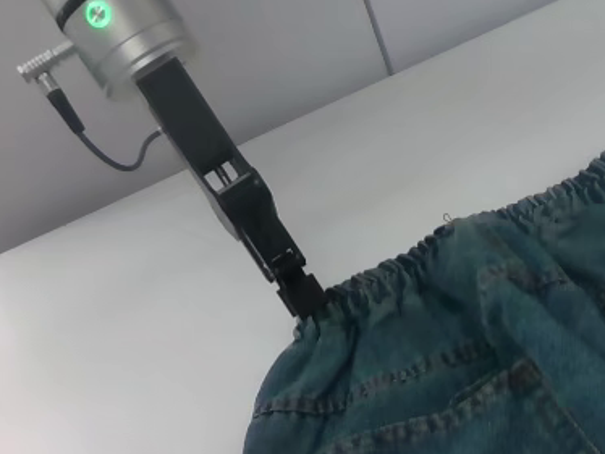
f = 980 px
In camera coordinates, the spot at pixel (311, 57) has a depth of 856 mm.
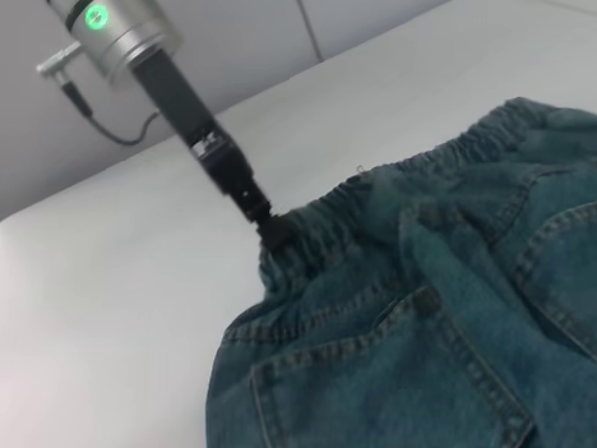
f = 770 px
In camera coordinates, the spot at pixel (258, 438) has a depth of 396 mm.
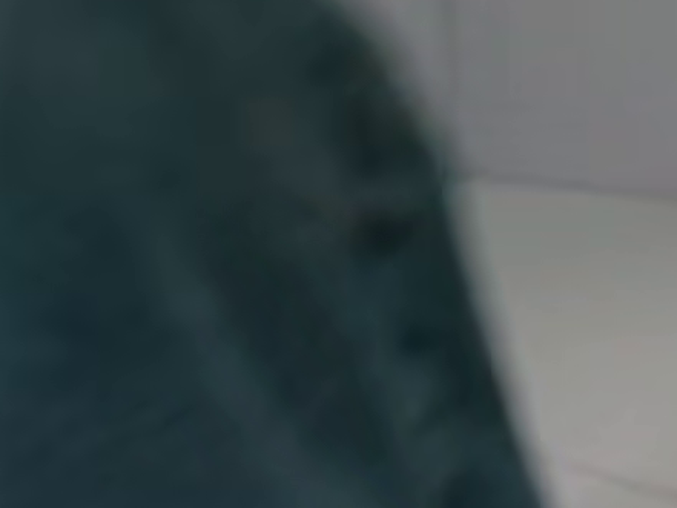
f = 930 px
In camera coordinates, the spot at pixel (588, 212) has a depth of 990 mm.
